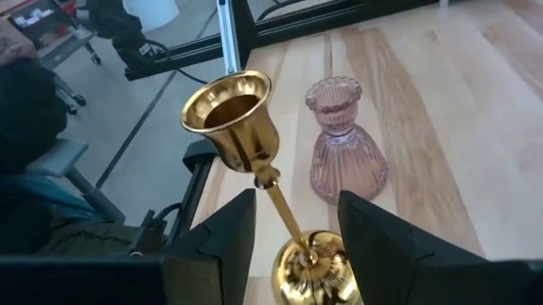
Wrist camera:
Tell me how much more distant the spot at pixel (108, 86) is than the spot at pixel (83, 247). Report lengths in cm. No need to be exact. 203 centimetres.
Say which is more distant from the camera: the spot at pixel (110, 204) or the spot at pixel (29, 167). The spot at pixel (110, 204).
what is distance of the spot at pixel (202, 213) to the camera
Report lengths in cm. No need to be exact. 28 centimetres.
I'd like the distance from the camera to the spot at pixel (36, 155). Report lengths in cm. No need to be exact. 59 centimetres.
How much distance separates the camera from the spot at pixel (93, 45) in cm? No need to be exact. 317 centimetres.
